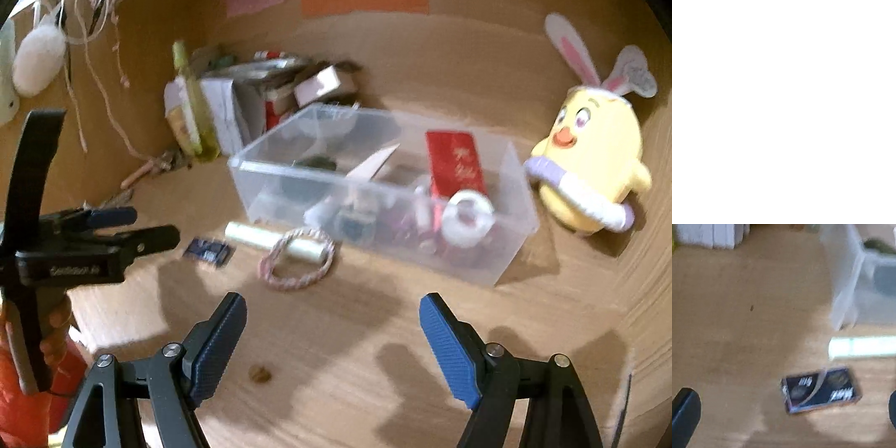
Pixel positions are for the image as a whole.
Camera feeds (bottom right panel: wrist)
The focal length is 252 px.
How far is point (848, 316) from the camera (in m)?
0.204
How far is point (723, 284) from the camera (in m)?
0.236
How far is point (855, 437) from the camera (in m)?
0.152
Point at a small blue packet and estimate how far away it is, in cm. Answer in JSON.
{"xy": [822, 395], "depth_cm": 16.4}
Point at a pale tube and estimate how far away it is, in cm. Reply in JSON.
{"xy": [869, 346], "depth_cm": 18.7}
